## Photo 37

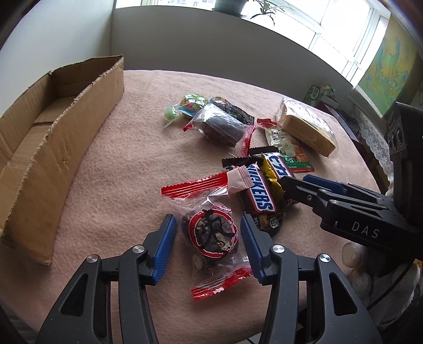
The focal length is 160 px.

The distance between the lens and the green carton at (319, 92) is 69 cm.
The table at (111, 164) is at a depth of 13 cm.
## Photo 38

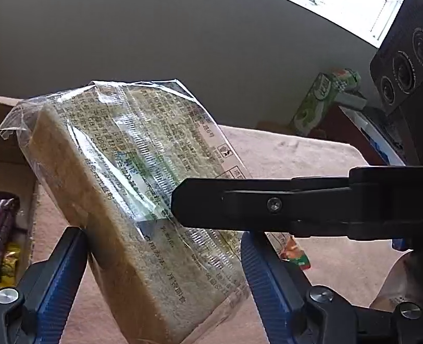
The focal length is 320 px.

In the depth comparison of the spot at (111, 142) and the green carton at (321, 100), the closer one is the spot at (111, 142).
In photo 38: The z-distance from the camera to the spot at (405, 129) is 14 cm.
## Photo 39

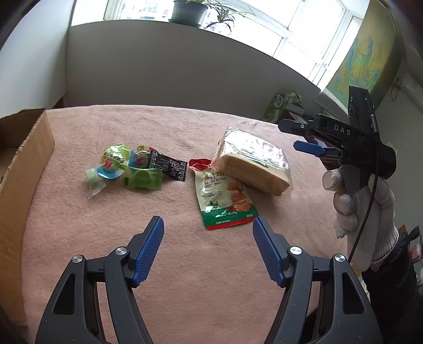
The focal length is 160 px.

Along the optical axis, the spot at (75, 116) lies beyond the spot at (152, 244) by 11 cm.
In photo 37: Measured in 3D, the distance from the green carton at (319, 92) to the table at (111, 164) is 103 cm.
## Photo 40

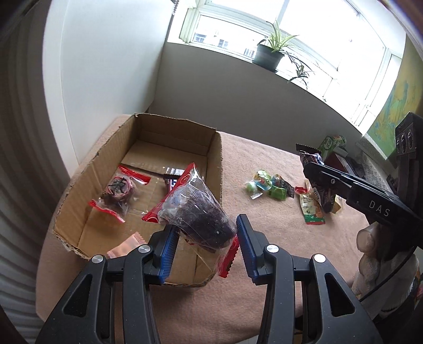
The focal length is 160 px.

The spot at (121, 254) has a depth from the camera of 15 cm.
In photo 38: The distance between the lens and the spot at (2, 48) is 62 cm.
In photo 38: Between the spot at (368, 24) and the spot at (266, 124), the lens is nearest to the spot at (266, 124).
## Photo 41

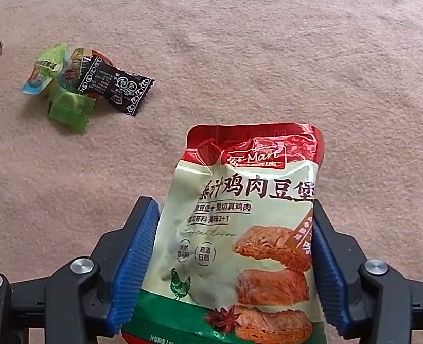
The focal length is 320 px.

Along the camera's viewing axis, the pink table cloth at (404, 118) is 16 cm out.
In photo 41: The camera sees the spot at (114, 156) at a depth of 18 cm.
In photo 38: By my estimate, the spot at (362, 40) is 102 cm from the camera.
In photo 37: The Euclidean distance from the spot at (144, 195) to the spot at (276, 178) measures 12 cm.
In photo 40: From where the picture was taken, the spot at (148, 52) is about 42 cm away.
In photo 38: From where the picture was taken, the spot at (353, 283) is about 35 cm away.
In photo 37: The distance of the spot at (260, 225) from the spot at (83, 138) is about 18 cm.
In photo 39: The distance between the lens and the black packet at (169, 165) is 19 cm.
